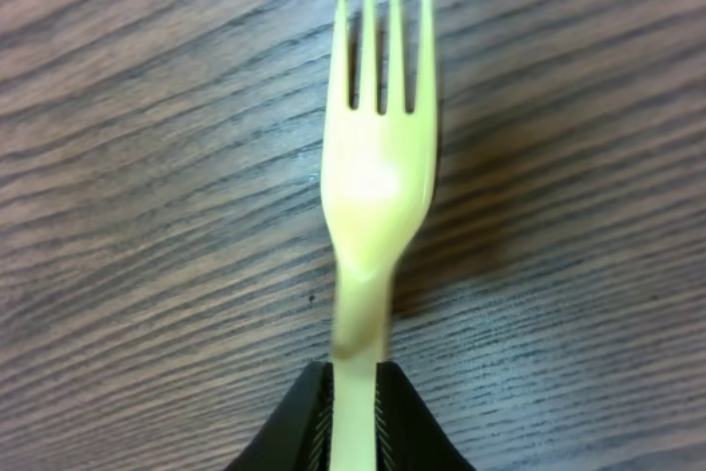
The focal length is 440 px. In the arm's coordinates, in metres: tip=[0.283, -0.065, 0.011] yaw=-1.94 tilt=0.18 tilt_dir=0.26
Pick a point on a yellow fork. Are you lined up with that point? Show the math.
Yellow fork: pixel (379, 169)
Where the gripper would land: (354, 340)
Gap right in the picture ≈ 0.005 m
Gap up in the picture ≈ 0.045 m
Picture right, in the arm's axes = (cos(yaw), sin(yaw)) = (cos(-1.94), sin(-1.94)) = (-0.361, -0.933)
Picture up, in the arm's axes = (-sin(yaw), cos(yaw)) = (0.933, -0.361)
Move = gap right × picture right + gap up × picture up = 0.005 × (-0.361, -0.933) + 0.045 × (0.933, -0.361) = (0.040, -0.021) m
Goal = tip + move = (0.283, -0.065) + (0.040, -0.021) = (0.323, -0.086) m
Distance to move = √(0.040² + (-0.021)²) = 0.045 m
Lined up (within 0.02 m)? 0.045 ≥ 0.02, so no
